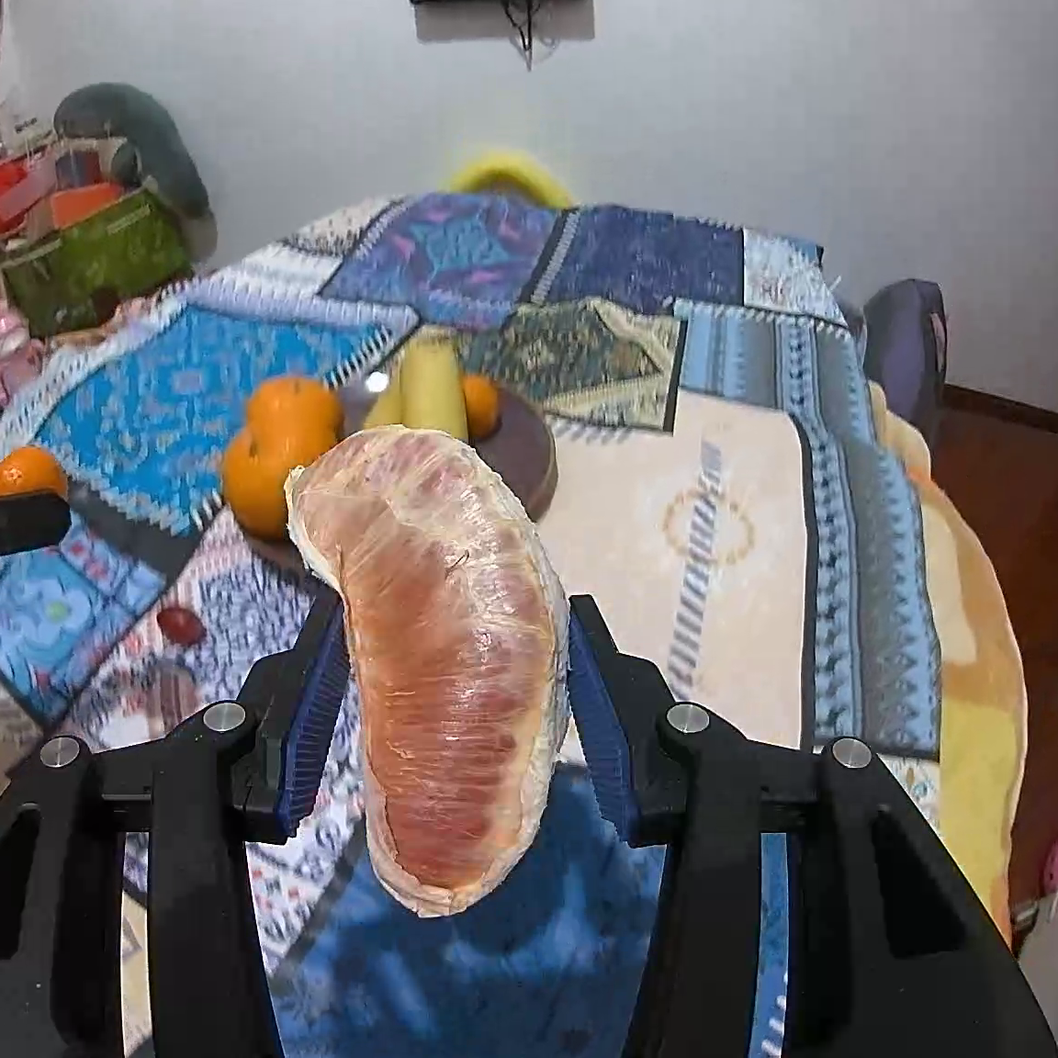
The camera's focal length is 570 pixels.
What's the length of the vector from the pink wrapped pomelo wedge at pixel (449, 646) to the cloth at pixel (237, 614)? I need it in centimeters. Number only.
20.7
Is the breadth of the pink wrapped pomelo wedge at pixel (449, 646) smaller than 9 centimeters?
Yes.
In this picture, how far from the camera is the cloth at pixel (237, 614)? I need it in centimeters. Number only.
27.3
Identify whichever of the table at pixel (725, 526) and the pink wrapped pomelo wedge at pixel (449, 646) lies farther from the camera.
table
